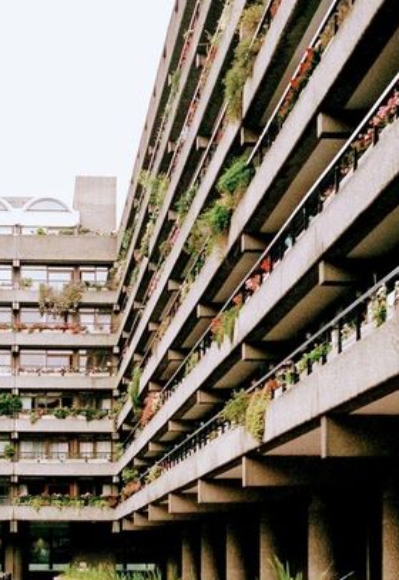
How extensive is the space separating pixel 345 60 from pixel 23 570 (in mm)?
60154

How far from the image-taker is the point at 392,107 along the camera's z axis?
18.7 metres

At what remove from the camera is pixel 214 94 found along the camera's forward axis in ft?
119

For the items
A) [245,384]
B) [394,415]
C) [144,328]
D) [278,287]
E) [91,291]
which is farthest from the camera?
[91,291]

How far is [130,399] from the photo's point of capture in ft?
208

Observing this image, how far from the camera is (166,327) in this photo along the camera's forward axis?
49.7 metres

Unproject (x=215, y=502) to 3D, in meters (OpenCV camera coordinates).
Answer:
(0.46, 5.95, 37.26)

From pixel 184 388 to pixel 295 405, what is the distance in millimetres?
19453

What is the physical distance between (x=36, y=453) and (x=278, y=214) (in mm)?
49630

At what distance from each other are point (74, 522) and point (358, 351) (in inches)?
2360

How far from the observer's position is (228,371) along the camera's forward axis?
36.1m

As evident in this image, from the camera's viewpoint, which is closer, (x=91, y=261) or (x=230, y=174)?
(x=230, y=174)

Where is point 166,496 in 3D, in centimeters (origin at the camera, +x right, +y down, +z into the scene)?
(-123, 762, 4896)

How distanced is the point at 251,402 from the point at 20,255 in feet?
172

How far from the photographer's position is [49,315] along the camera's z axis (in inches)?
3116

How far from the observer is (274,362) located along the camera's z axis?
109 feet

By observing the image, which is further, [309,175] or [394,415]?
[309,175]

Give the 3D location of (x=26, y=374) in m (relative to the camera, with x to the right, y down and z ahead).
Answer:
(-10.12, 4.91, 77.64)

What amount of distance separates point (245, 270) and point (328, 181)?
1132 cm

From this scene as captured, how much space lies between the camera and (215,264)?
34601 millimetres

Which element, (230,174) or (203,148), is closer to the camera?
(230,174)

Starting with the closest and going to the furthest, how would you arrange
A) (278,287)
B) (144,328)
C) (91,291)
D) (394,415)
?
(394,415)
(278,287)
(144,328)
(91,291)

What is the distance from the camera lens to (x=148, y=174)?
54500mm
